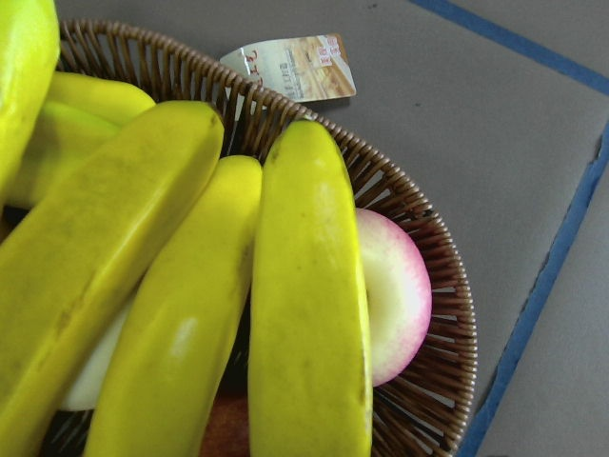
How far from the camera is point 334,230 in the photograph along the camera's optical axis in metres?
0.14

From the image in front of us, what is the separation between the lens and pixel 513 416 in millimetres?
247

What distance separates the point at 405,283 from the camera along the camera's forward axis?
173 mm

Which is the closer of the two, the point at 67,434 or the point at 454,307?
the point at 67,434

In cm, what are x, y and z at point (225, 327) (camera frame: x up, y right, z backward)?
(-3.5, -2.8, -15.2)

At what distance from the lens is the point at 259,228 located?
144 millimetres

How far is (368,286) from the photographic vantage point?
0.17m

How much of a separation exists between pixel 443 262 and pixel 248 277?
3.89 inches

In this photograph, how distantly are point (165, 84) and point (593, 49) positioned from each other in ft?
0.81

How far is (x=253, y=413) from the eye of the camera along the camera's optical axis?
129 mm

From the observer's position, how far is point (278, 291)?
132mm

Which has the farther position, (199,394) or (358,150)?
(358,150)

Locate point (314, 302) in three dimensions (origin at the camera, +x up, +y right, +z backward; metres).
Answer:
(-0.022, 0.003, -0.128)

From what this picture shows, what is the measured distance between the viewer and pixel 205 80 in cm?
21.4

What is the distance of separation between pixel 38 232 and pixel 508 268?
0.757 feet

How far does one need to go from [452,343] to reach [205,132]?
148mm

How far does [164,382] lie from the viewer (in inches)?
5.54

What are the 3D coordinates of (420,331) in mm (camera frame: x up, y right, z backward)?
(-43, 46, -179)

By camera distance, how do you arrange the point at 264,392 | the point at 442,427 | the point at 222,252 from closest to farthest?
the point at 264,392, the point at 222,252, the point at 442,427

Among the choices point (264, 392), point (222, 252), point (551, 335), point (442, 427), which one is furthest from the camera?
point (551, 335)

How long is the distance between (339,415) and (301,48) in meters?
0.20

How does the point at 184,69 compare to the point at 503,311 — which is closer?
the point at 184,69

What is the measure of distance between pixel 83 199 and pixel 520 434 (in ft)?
0.83
